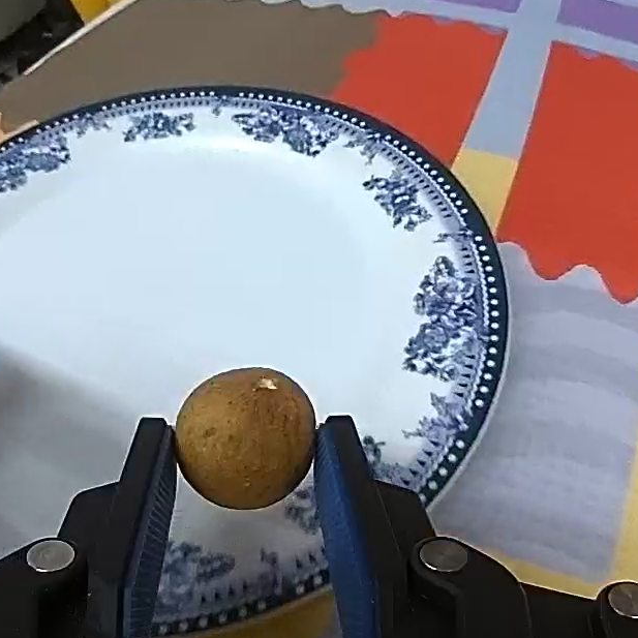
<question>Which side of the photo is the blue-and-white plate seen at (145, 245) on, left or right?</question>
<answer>left</answer>
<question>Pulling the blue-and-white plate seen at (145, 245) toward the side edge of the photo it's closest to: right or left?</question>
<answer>left</answer>
